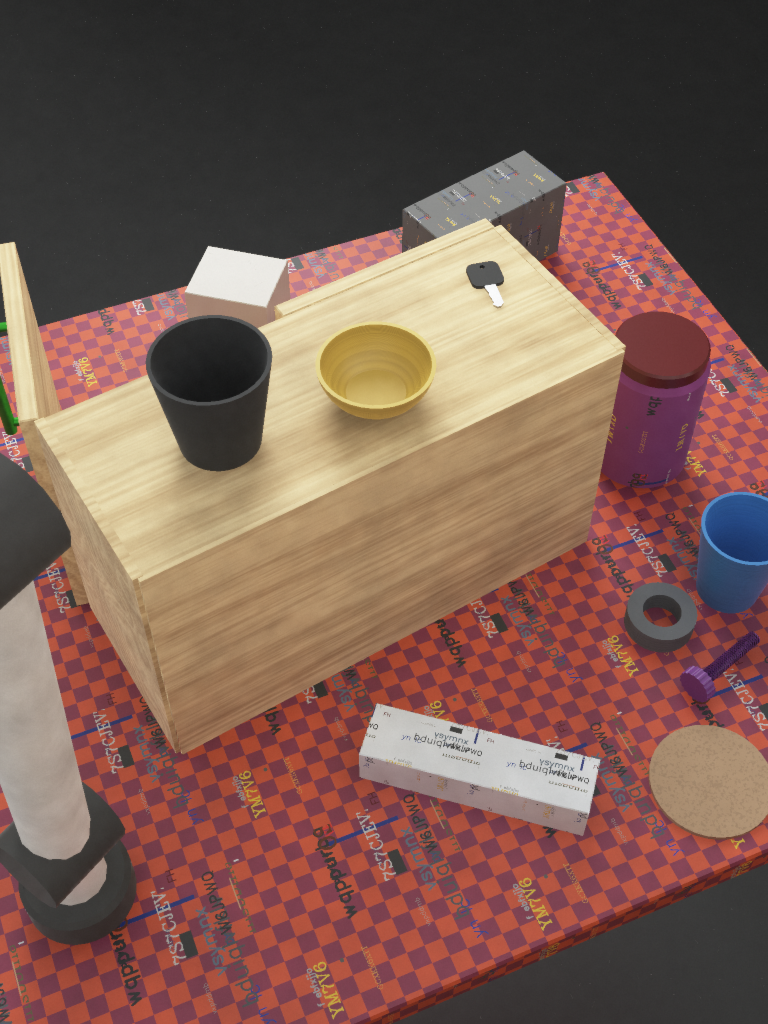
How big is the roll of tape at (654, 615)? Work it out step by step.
True span ≈ 5.6 cm
Endpoints: (627, 606), (693, 628)
Span in the image = √((693 − 627)² + (628 − 606)²) = 70 px
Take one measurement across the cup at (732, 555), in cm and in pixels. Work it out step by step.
True span ≈ 10.2 cm
Endpoints: (732, 492), (732, 612)
Span in the image = 612 − 492 = 120 px
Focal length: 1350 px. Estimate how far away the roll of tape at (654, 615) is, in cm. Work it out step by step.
Distance = focal length × true span ÷ span in the image = 1350 × 5.6 ÷ 70 = 108.0 cm
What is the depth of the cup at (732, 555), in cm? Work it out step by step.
Distance = focal length × true span ÷ span in the image = 1350 × 10.2 ÷ 120 = 114.7 cm
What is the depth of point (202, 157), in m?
2.977
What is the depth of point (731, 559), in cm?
106.4
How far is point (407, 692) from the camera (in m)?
1.086
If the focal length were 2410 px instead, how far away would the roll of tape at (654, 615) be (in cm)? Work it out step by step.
Distance = focal length × true span ÷ span in the image = 2410 × 5.6 ÷ 70 = 192.8 cm
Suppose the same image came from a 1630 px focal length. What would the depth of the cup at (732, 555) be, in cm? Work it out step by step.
Distance = focal length × true span ÷ span in the image = 1630 × 10.2 ÷ 120 = 138.6 cm
